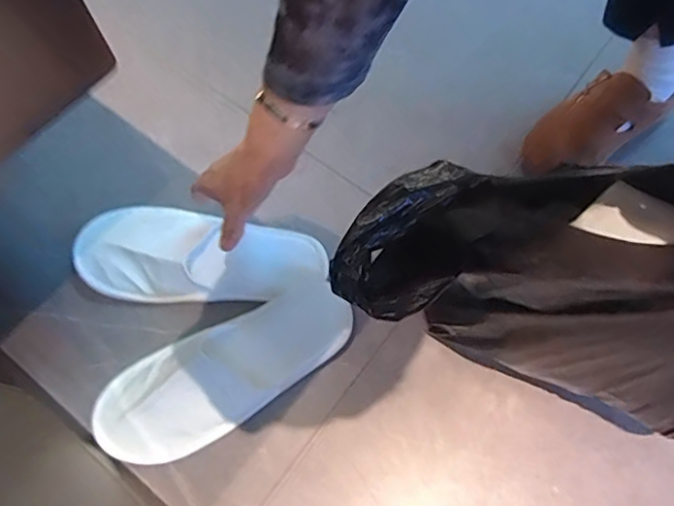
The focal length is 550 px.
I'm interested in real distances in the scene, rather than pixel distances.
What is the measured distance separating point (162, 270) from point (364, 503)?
322 millimetres

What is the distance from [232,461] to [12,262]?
1.096 ft

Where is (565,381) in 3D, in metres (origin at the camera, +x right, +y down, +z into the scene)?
(0.207, 0.116, 0.493)

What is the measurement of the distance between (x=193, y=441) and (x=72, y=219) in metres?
0.305

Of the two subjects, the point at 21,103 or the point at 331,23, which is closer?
the point at 331,23

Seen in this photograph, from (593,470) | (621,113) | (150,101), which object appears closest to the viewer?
(593,470)

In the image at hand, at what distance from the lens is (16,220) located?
643mm

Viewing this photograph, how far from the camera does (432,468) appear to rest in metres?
0.581

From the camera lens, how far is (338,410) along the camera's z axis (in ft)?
1.957

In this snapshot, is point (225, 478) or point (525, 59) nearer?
point (225, 478)

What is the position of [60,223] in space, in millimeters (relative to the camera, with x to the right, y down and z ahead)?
(-327, -35, 667)

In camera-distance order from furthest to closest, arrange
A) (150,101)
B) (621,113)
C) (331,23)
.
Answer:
(150,101)
(621,113)
(331,23)

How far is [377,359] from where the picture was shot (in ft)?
2.001

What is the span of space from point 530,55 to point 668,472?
21.87 inches

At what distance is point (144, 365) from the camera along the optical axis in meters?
0.605

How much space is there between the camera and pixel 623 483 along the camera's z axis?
22.15 inches

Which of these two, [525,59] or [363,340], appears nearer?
[363,340]

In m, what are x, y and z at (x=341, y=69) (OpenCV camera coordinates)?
(0.004, -0.134, 0.395)

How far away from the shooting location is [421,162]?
73.7 cm

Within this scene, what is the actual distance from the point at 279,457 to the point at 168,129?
1.422ft

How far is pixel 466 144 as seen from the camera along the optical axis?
2.450ft

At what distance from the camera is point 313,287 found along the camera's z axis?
2.081 ft

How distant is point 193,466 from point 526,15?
2.396 ft
